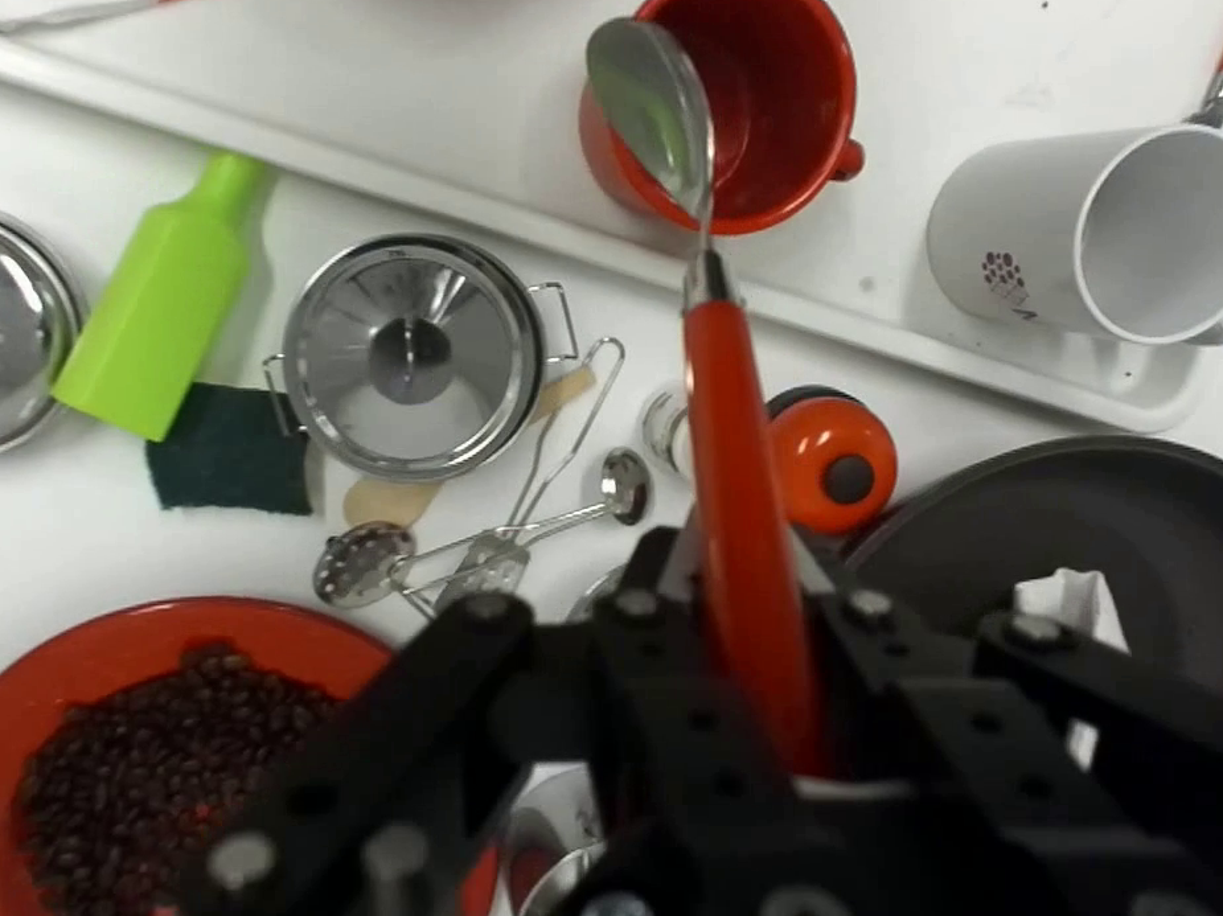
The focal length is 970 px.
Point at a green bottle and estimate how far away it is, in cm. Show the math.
Pixel: (148, 335)
Opposite edges: (103, 421), (242, 156)
Size in the image = √((242 − 103)² + (421 − 156)²) = 299 px
Real size ≈ 11.4 cm
Depth = focal length × real size ÷ size in the image = 970 × 11.4 ÷ 299 = 37.0 cm
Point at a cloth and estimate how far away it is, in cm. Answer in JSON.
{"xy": [1065, 596], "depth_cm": 48.2}
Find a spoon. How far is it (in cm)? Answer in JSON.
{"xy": [766, 656], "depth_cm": 12.3}
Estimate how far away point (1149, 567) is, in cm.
49.0
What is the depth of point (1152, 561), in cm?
48.8
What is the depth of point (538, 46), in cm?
39.6
